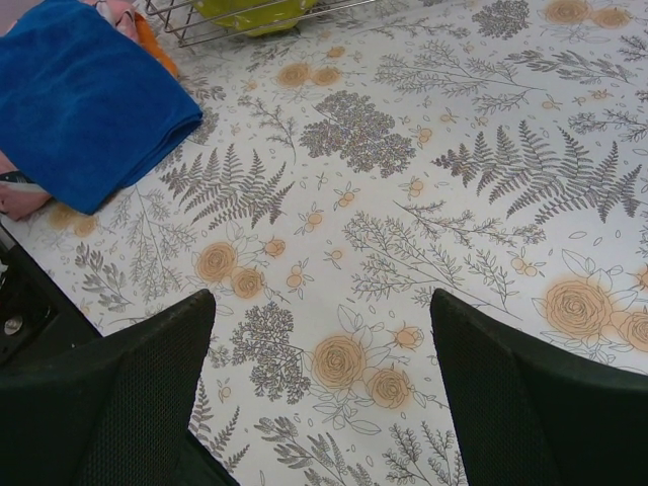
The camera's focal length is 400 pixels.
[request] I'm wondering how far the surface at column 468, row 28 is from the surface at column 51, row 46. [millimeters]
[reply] Roughly 465 mm
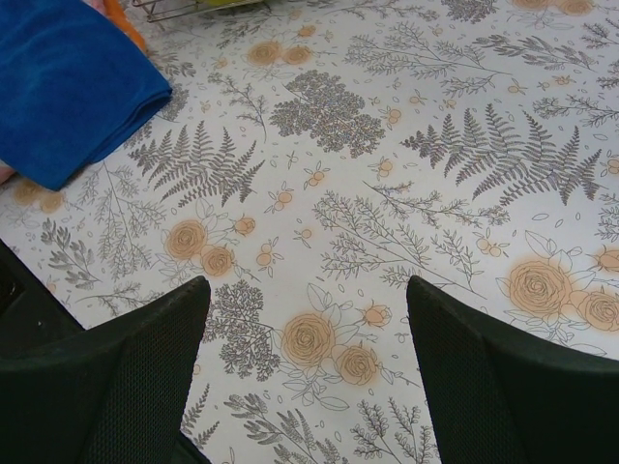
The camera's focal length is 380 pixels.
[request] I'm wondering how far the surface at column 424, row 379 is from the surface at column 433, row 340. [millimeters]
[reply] Roughly 20 mm
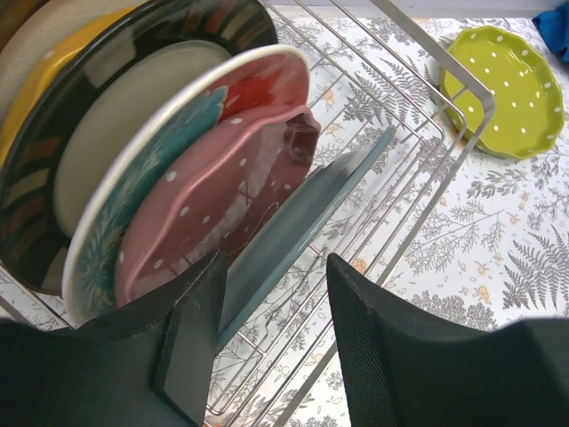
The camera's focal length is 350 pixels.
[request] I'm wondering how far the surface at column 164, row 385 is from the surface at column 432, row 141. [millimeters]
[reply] Roughly 455 mm
